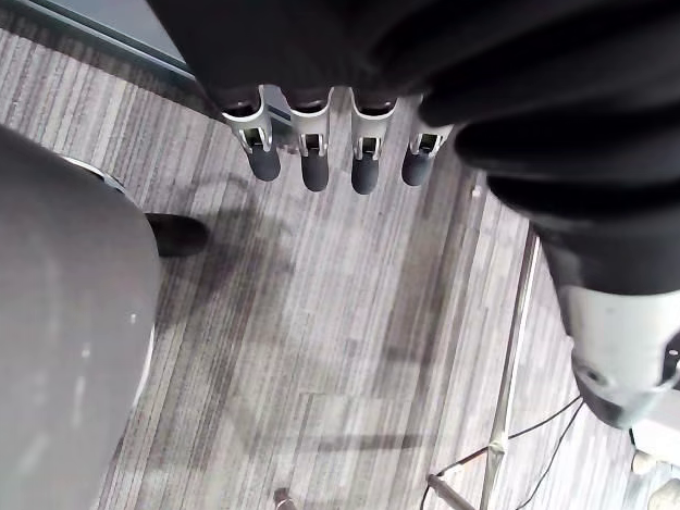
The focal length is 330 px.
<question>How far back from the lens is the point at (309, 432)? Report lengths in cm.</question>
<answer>Approximately 64.4 centimeters.</answer>
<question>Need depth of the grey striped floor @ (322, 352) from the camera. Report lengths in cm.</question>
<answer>Approximately 65.2 centimeters.</answer>
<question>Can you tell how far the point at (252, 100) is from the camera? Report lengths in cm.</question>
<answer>Approximately 11.0 centimeters.</answer>
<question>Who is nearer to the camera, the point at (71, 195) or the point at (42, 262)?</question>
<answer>The point at (42, 262).</answer>
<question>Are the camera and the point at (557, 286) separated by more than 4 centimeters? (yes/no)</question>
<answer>Yes.</answer>
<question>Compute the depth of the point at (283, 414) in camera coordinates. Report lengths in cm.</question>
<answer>Approximately 62.1 centimeters.</answer>
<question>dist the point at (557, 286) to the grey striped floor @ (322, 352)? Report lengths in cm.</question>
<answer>Approximately 59.9 centimeters.</answer>
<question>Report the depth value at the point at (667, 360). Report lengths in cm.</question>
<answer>Approximately 8.6 centimeters.</answer>
